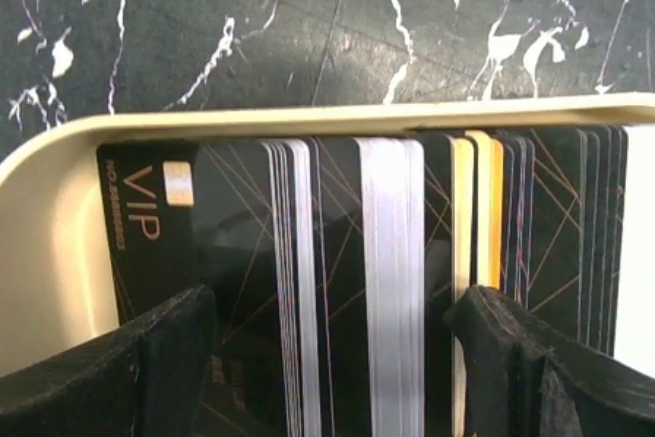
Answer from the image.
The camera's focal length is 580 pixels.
[request] Am I, at my fingertips, closer than 40 mm to the tan tray near (x=38, y=293)? Yes or no?
[reply] No
